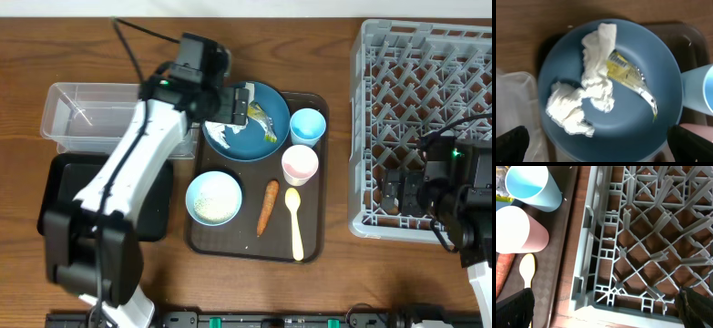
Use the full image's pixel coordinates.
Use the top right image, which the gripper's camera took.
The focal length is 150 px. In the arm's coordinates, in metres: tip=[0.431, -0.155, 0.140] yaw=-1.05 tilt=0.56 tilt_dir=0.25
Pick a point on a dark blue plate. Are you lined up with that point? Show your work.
Dark blue plate: pixel (632, 112)
Where the gripper would land: (583, 112)
Offset right in the image ≈ 0.085 m
Offset up in the image ≈ -0.006 m
Image right, in the arm's axes = (cos(yaw), sin(yaw)) = (cos(-1.05), sin(-1.05)) = (0.498, -0.867)
Image up, in the arm's axes = (-sin(yaw), cos(yaw)) = (0.867, 0.498)
Move = offset right × image right + offset up × image up = 0.085 × (0.498, -0.867) + (-0.006) × (0.867, 0.498) = (0.037, -0.077) m
Goal = tip + move = (0.431, -0.155) + (0.037, -0.077) = (0.468, -0.232) m
Distance to move = √(0.037² + (-0.077)²) = 0.085 m
Lined up (within 0.02 m)? 0.085 ≥ 0.02, so no
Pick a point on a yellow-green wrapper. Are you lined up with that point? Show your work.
Yellow-green wrapper: pixel (627, 74)
Where the gripper would land: (583, 112)
Offset right in the image ≈ 0.062 m
Offset up in the image ≈ 0.053 m
Image right, in the arm's axes = (cos(yaw), sin(yaw)) = (cos(-1.05), sin(-1.05)) = (0.498, -0.867)
Image up, in the arm's axes = (-sin(yaw), cos(yaw)) = (0.867, 0.498)
Move = offset right × image right + offset up × image up = 0.062 × (0.498, -0.867) + 0.053 × (0.867, 0.498) = (0.077, -0.027) m
Goal = tip + move = (0.431, -0.155) + (0.077, -0.027) = (0.508, -0.182) m
Distance to move = √(0.077² + (-0.027)²) = 0.082 m
Lined up (within 0.02 m)? 0.082 ≥ 0.02, so no
